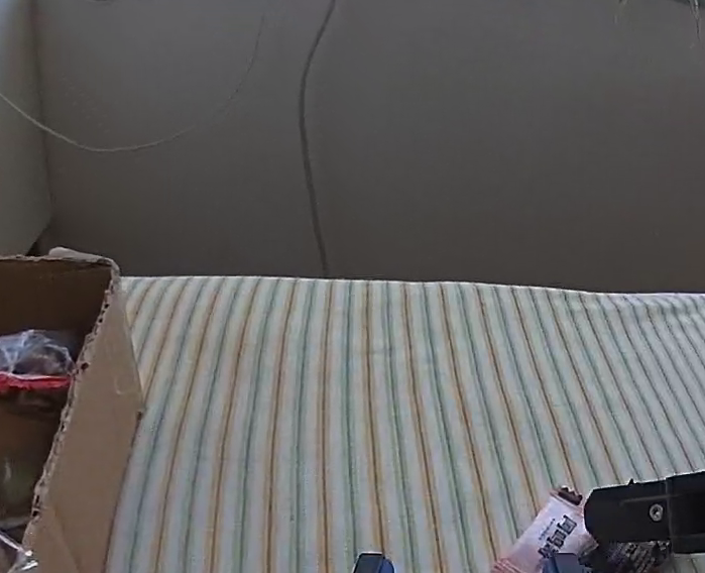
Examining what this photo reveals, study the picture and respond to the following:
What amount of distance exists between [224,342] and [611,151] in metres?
0.52

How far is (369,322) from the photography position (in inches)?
11.36

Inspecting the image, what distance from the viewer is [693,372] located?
0.890 ft

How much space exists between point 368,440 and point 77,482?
4.40 inches

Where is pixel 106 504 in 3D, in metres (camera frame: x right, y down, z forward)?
(-0.083, 0.066, 0.183)

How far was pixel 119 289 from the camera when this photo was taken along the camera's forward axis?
0.673 feet

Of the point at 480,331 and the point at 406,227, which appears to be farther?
the point at 406,227

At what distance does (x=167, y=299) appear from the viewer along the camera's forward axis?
11.74 inches

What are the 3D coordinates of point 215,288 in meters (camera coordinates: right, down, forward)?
(-0.069, -0.001, 0.308)

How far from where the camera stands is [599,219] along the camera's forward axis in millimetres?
673

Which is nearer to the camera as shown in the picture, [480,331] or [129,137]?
[480,331]

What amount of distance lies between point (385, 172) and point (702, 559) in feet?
1.69

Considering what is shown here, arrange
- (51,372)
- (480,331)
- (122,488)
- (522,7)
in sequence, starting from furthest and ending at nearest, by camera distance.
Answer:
(522,7)
(480,331)
(122,488)
(51,372)

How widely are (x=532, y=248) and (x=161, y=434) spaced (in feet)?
1.80

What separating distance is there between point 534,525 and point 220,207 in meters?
0.53

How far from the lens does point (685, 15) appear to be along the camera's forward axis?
1.811 feet

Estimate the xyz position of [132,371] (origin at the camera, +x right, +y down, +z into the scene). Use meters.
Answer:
(-0.083, 0.028, 0.221)

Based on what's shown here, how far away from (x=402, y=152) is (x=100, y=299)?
0.46 m

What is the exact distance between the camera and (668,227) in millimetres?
682

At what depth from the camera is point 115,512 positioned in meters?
0.20

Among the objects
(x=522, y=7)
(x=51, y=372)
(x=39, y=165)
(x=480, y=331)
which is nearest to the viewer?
(x=51, y=372)

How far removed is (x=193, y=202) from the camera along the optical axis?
0.65 m

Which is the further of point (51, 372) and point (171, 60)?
point (171, 60)
